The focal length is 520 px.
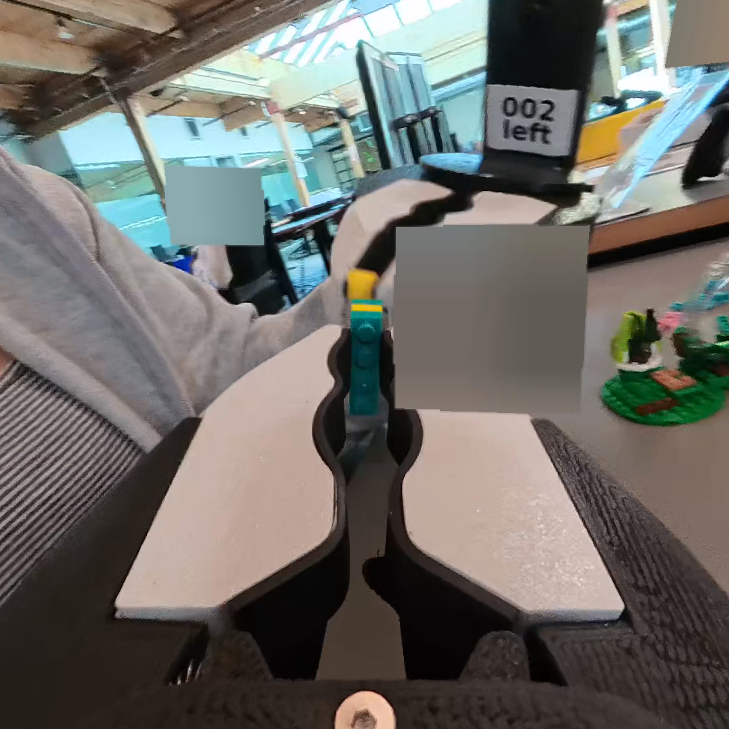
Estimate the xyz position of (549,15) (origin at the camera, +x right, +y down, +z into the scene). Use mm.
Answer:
(72, -135, 200)

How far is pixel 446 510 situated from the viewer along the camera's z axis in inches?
3.02

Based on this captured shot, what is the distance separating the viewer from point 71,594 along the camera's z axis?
66mm

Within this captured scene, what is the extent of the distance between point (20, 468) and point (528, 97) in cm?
28.7

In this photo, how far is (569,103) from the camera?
22.0 centimetres

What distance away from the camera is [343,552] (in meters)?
0.074

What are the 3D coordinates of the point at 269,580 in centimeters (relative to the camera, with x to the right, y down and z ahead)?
(-1.2, 2.8, 6.7)

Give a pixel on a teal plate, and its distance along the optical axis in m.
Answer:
[365,365], 0.131 m

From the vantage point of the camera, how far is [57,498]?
25.1 cm

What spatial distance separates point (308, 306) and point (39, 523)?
0.222 metres

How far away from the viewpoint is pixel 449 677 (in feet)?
0.671

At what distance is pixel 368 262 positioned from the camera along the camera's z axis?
147 mm

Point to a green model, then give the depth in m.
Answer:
(702,362), 0.332 m

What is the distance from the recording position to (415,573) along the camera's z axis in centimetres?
7.0
